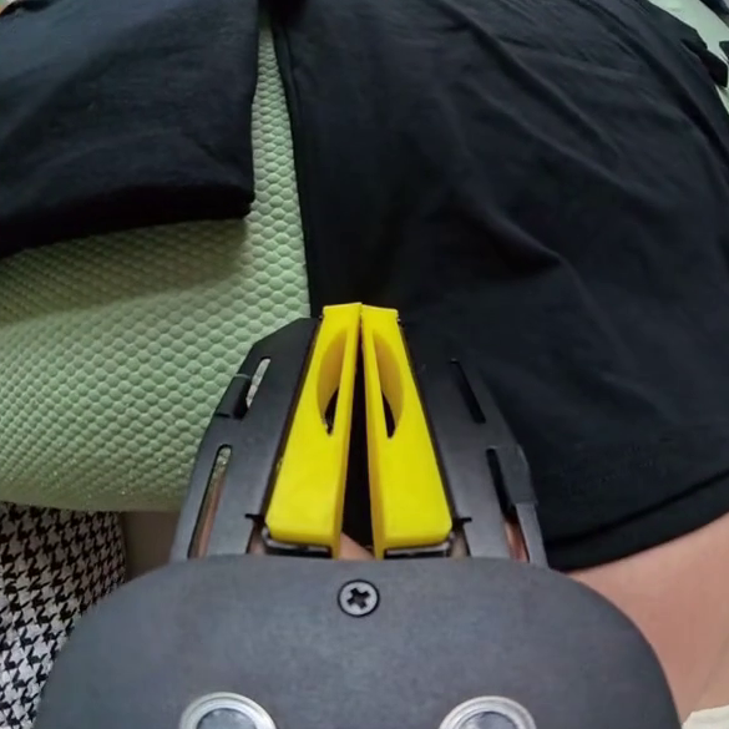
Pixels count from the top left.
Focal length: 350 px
When you look at this picture and think about how far things are from the camera, which would you say is nearer, the spot at (505, 82) or the spot at (423, 487)?
=> The spot at (423, 487), it seems.
How far apart, point to point, are the spot at (243, 207) and the spot at (600, 178), in centimeters?
=> I get 23.4 cm.
Give the depth of the spot at (243, 207) relative to the camera. Give it in centimeters.
=> Close to 17.3 cm.
What is the distance between the camera and the spot at (512, 362), in centimeters?
=> Looks like 17.7 cm.
Estimate depth: the spot at (396, 281). Give it in centimeters.
=> I'd say 18.2 cm.
How far do you reckon the spot at (396, 281) is from the spot at (522, 143), in centimeters?
=> Looks like 13.1 cm.
Taking 10 cm as the threshold, is the spot at (600, 178) beyond it from the camera?
=> yes
